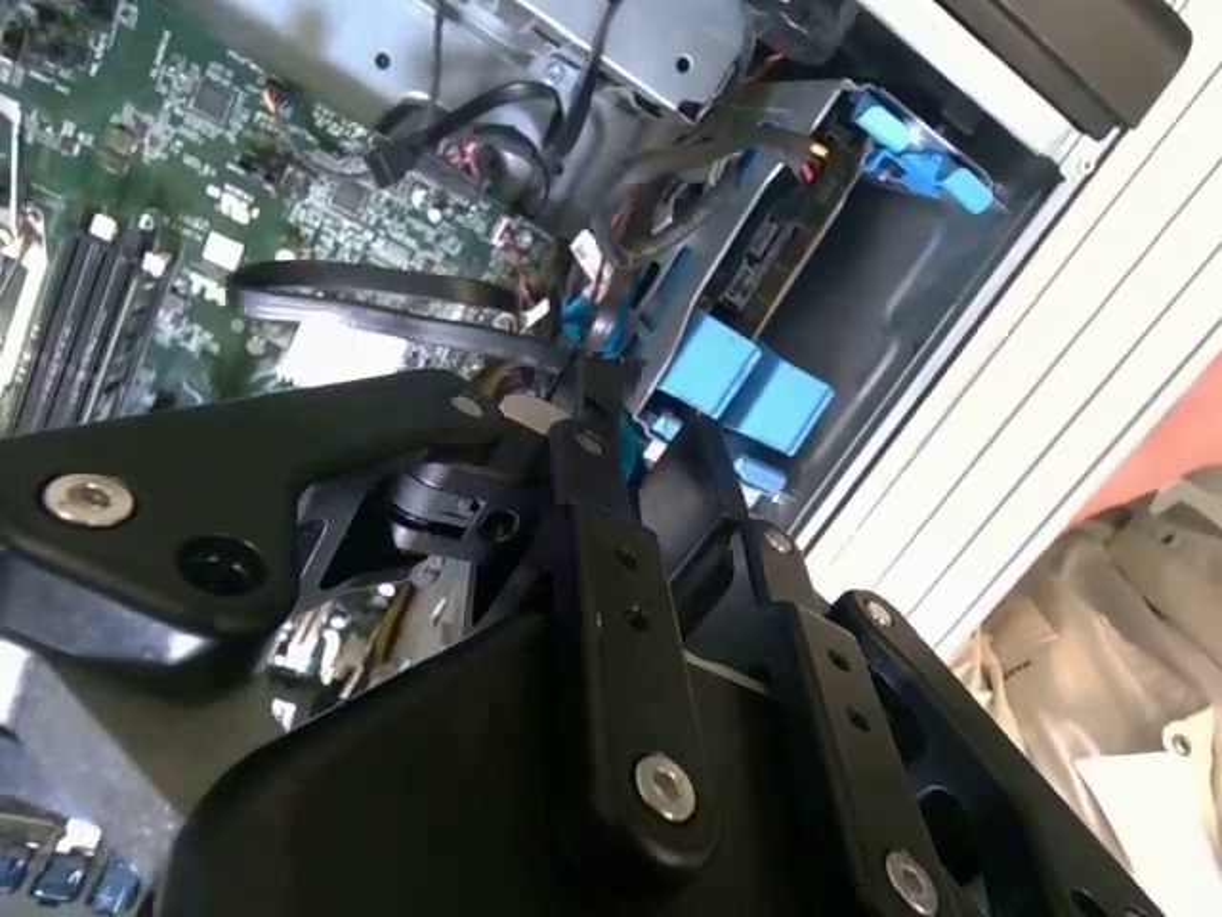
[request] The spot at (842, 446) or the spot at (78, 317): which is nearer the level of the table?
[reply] It's the spot at (78, 317).
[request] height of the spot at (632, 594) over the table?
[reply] Its height is 29.0 centimetres.
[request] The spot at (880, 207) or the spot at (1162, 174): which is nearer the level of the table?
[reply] It's the spot at (1162, 174).
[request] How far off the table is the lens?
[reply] The camera is at 35.7 centimetres.
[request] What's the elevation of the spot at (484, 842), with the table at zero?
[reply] It's 31.6 centimetres up.
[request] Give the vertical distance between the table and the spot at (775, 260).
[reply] It's 14.3 centimetres up.
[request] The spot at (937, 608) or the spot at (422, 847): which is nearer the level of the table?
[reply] The spot at (937, 608) is lower.
